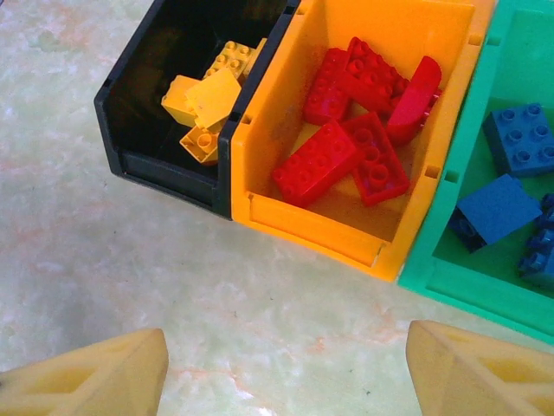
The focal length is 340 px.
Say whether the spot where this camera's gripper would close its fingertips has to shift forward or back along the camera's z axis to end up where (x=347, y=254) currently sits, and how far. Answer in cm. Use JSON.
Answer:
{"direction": "forward", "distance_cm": 12.6}

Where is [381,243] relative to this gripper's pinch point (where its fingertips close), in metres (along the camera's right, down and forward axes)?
(0.060, -0.015, 0.112)

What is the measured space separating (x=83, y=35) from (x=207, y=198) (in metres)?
0.301

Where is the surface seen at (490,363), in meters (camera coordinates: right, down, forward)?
(0.044, 0.032, 0.069)

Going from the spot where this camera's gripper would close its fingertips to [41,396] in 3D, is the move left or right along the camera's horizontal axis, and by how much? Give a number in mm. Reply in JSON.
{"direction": "left", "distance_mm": 44}

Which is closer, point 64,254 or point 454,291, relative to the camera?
point 454,291

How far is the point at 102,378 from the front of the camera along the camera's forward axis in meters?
0.065

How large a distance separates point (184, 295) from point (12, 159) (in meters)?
0.259

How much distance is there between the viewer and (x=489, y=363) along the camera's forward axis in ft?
0.227

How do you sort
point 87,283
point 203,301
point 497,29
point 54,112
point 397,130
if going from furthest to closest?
point 54,112, point 87,283, point 203,301, point 397,130, point 497,29

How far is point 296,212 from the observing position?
0.730 ft

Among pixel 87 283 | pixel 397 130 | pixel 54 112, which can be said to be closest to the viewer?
pixel 397 130

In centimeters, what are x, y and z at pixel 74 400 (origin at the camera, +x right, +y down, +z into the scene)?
(-3.6, 3.4, 5.8)

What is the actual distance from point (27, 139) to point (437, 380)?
0.437m

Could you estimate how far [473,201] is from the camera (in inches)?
8.28

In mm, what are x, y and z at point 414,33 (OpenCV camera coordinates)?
(95, -124, 236)

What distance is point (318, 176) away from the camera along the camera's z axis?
0.774ft

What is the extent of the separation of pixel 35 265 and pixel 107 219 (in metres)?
0.081

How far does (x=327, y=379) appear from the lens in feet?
0.757

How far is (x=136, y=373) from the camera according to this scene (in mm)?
76

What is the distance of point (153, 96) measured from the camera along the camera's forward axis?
288 mm

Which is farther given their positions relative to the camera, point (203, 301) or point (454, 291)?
point (203, 301)

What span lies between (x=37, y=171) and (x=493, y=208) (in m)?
0.409

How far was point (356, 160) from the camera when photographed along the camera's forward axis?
23.6 centimetres

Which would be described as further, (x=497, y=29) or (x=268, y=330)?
(x=268, y=330)

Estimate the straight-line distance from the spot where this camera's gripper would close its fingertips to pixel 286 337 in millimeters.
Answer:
162

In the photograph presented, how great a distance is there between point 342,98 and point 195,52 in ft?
0.495
